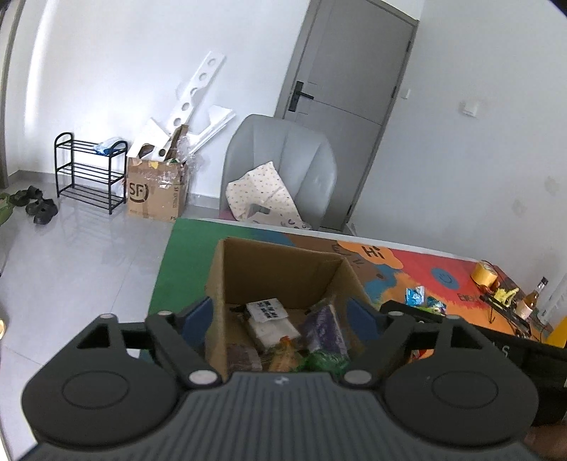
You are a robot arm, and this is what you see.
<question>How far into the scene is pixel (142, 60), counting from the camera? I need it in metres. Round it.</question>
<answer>1.3</answer>
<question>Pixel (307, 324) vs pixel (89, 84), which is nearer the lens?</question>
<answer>pixel (307, 324)</answer>
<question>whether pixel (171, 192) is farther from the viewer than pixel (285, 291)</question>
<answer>Yes</answer>
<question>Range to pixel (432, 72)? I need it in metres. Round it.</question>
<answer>1.3</answer>
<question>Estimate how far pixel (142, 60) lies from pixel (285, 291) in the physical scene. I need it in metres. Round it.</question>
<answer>1.9</answer>
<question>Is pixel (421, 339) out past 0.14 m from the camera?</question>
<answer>No</answer>
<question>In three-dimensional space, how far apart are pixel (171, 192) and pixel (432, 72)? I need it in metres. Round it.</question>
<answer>1.9</answer>
